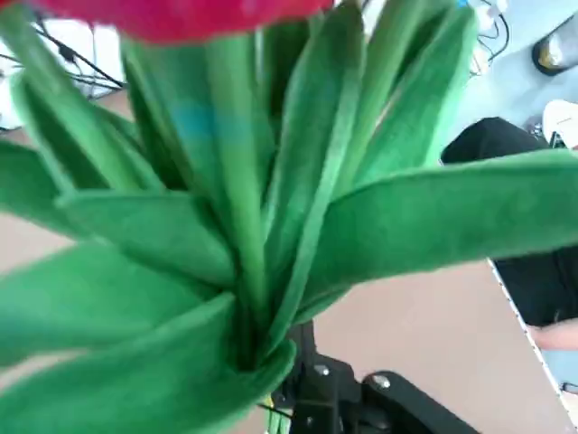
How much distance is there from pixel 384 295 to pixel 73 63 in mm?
703

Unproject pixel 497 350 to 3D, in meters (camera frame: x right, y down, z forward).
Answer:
(0.436, 0.275, 0.735)

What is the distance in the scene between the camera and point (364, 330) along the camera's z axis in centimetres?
67.5

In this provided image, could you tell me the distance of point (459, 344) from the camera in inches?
28.20

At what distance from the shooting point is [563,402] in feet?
2.48

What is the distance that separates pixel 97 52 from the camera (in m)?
0.61

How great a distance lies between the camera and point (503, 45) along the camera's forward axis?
1.87 metres

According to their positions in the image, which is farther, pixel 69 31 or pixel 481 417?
pixel 481 417

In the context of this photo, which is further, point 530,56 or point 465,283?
point 530,56

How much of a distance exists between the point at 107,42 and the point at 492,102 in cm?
189.8

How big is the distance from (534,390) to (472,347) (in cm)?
17.4

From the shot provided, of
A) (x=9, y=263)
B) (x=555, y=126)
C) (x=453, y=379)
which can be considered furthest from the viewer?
(x=555, y=126)

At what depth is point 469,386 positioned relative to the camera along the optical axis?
71.0 centimetres

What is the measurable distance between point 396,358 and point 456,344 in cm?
14.0

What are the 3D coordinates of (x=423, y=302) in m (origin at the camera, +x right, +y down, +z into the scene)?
(0.267, 0.166, 0.709)

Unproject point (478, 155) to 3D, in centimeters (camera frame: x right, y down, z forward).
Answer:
(61.6, -21.4, 114.7)

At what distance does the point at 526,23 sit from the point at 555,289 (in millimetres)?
1701

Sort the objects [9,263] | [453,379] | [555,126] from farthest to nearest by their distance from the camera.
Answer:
1. [555,126]
2. [453,379]
3. [9,263]

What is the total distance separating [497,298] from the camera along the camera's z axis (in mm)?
750

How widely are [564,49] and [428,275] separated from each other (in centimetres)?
191.3

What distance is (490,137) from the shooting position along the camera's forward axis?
1143 millimetres

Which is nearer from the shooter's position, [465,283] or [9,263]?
[9,263]

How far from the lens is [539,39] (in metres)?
1.96
